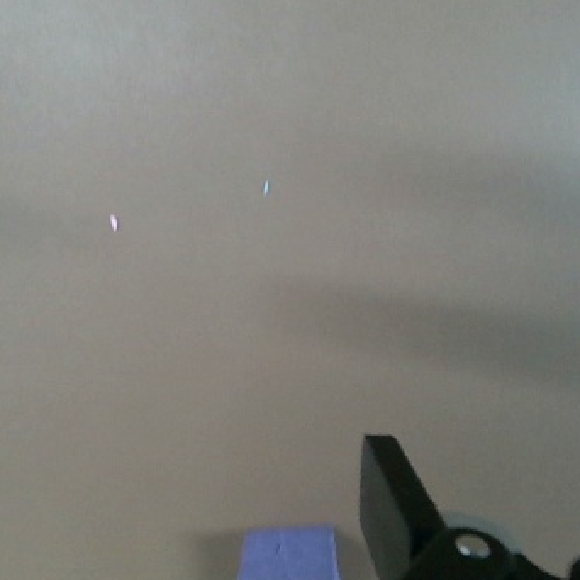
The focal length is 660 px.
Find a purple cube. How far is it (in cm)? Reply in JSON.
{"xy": [289, 572], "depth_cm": 40.4}
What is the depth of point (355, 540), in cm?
44.3
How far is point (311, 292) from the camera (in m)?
0.417
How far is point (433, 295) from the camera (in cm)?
40.7
